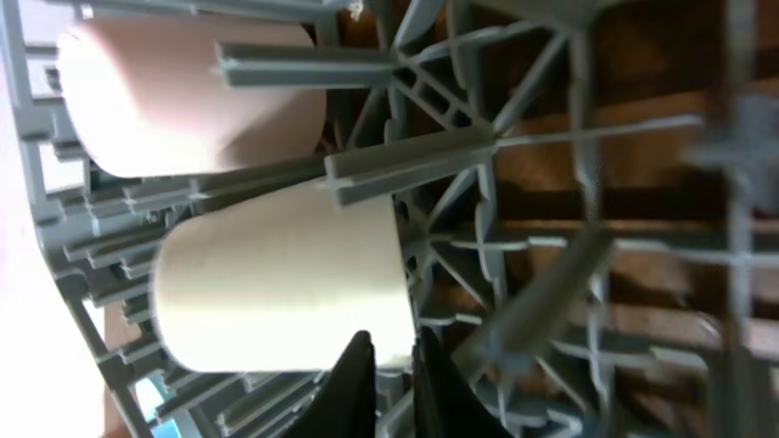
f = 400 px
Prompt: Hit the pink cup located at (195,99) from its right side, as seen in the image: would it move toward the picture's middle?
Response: no

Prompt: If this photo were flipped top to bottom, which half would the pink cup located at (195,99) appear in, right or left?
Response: left

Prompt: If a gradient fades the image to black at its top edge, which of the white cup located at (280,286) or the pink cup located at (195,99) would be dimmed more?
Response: the pink cup

